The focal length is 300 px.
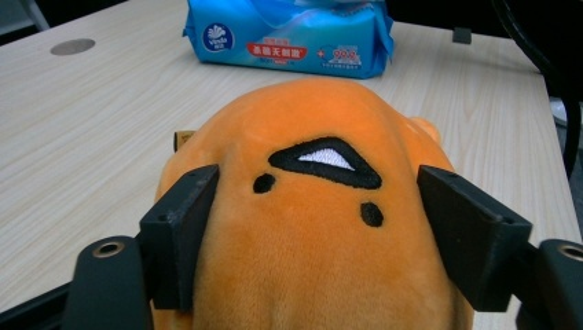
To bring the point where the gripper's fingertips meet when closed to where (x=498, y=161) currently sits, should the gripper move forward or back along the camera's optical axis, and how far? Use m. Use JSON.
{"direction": "forward", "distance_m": 0.106}

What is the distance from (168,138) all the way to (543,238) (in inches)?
10.43

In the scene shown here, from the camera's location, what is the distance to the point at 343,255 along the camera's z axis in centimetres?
7.0

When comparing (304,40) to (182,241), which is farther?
(304,40)

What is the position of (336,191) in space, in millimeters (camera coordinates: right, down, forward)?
(12, 7, 78)

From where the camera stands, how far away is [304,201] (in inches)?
3.01

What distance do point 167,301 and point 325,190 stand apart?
47mm

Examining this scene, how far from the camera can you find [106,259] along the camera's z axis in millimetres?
60

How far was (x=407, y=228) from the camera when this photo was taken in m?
0.077

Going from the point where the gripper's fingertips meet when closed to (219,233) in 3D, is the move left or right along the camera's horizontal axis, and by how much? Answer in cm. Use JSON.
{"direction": "left", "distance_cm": 2.8}

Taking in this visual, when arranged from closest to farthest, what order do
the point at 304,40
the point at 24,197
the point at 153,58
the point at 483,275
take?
the point at 483,275, the point at 24,197, the point at 304,40, the point at 153,58

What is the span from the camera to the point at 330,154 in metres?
0.083

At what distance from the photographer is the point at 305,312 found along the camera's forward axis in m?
0.065

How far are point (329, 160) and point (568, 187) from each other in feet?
0.708

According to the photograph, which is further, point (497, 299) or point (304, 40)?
point (304, 40)

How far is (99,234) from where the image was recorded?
0.586 feet

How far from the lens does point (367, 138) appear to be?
0.279 ft

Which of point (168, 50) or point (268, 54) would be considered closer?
point (268, 54)

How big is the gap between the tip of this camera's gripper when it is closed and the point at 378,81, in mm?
221

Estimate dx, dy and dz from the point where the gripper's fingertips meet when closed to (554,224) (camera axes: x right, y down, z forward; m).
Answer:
(0.151, 0.029, 0.067)

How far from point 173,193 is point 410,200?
0.209ft

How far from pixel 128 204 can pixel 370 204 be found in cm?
17.4

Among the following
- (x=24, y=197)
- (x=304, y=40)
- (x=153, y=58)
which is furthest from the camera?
(x=153, y=58)

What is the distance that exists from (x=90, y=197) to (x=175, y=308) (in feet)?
0.554

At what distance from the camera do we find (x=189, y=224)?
0.072 meters

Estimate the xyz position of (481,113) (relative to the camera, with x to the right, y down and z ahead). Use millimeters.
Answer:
(168, -46, 261)

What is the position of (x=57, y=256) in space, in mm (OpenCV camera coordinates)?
(-134, 52, 169)
